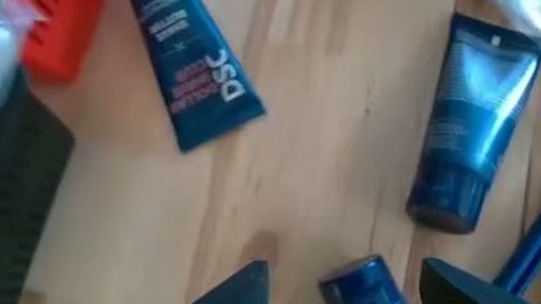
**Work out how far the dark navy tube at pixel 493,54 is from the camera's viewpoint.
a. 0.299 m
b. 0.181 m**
b

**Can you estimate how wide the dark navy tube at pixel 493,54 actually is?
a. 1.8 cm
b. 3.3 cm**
b

